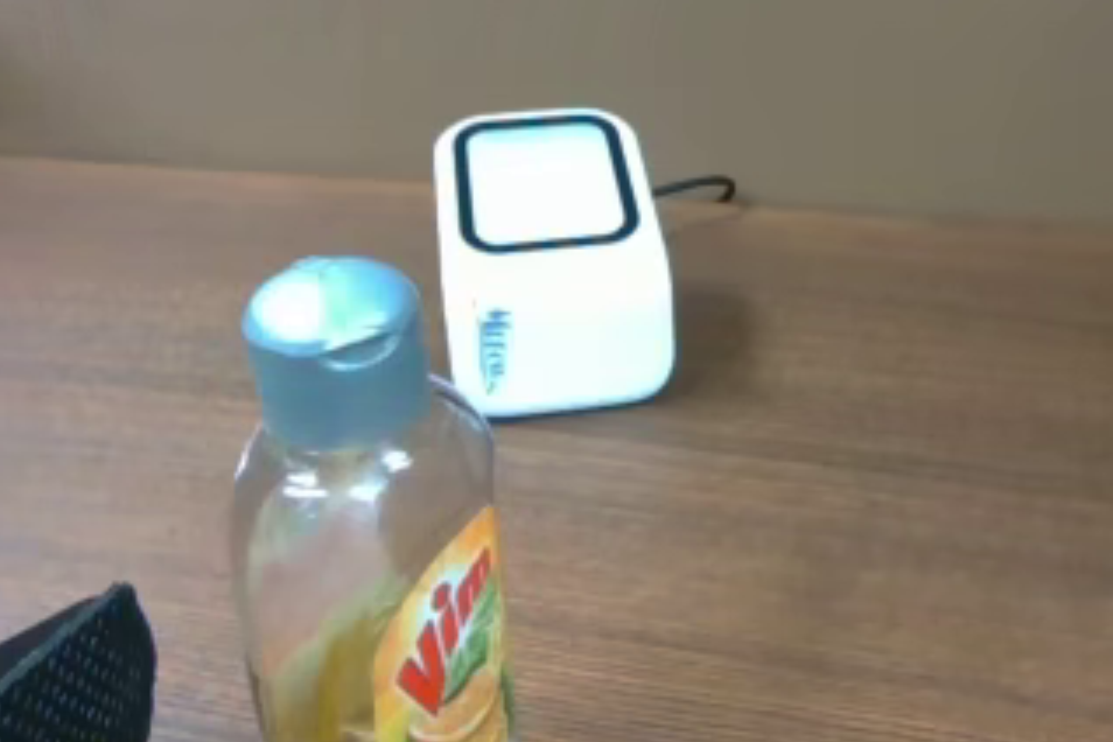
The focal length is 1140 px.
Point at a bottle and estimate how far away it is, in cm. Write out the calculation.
Pixel: (365, 537)
Endpoints: (235, 586), (499, 555)
Size in the image = √((499 − 235)² + (586 − 555)²) = 266 px
Actual size ≈ 5.0 cm
Distance from the camera = focal length × actual size ÷ size in the image = 1140 × 5.0 ÷ 266 = 21.4 cm
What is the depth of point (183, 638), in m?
0.35
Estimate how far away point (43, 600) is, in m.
0.36
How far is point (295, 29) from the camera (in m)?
0.65
